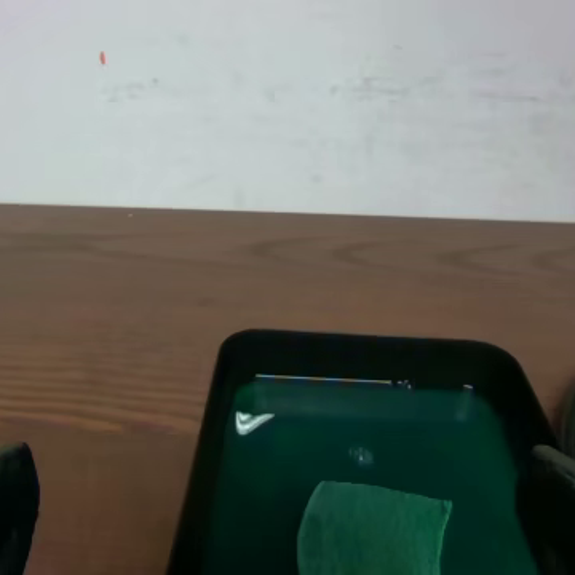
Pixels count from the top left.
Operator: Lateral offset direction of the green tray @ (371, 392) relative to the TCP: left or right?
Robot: right
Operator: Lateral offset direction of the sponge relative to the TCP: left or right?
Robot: right
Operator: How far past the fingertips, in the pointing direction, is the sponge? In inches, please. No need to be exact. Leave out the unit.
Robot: 4
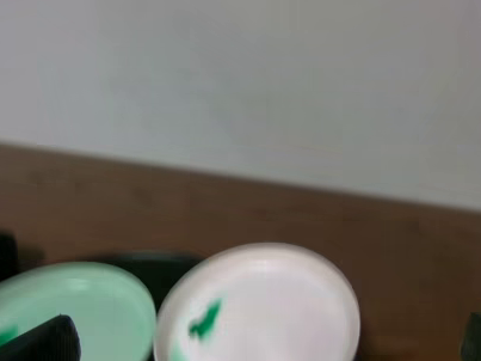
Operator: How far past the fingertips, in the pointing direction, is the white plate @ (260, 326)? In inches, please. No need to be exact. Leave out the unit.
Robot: 9
